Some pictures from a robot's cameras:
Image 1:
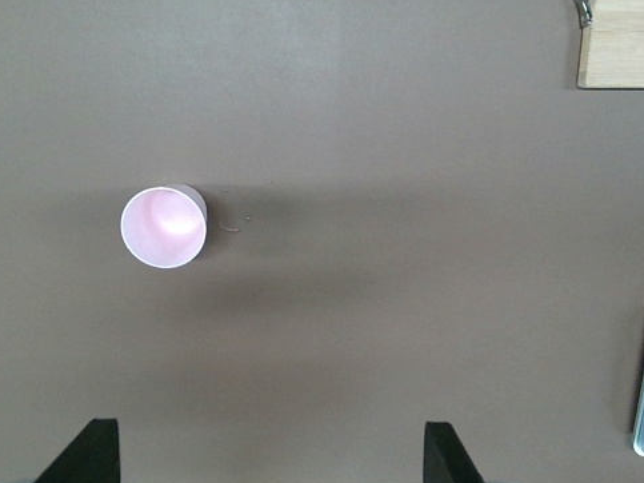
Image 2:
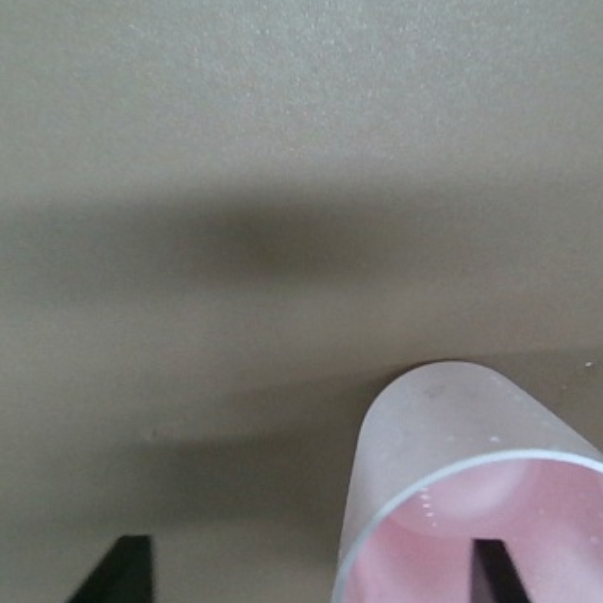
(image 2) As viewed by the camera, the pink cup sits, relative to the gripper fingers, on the right.
